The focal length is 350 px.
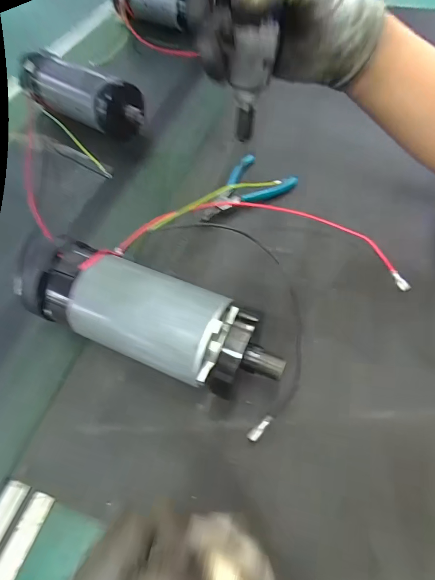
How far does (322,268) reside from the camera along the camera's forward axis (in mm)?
401

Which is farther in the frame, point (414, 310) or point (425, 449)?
point (414, 310)

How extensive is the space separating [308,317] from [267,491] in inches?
6.50

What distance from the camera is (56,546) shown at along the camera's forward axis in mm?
266

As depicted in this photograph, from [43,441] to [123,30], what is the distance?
80.7cm

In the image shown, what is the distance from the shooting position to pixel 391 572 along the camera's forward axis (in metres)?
0.247

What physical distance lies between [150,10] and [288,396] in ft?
2.884

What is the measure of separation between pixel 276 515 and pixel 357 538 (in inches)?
2.34

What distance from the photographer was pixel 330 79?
0.984 feet

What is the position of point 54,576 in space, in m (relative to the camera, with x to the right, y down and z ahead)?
(-0.117, 0.206, 0.256)

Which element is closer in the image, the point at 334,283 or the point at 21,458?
the point at 21,458

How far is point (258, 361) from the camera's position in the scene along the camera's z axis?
29.3 centimetres

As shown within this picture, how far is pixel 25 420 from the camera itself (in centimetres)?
32.5

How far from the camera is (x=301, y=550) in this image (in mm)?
258

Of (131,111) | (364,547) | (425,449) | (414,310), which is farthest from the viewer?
(131,111)

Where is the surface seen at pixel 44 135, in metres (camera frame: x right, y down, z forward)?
(-0.283, -0.252, 0.580)

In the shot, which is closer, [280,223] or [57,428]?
[57,428]

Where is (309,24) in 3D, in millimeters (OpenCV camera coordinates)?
(65, -187, 249)

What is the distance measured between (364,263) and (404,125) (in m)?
0.141

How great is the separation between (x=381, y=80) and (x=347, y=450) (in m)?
0.305

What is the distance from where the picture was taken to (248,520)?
0.269 meters

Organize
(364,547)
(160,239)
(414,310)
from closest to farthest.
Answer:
(364,547) < (414,310) < (160,239)

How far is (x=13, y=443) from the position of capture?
12.30 inches
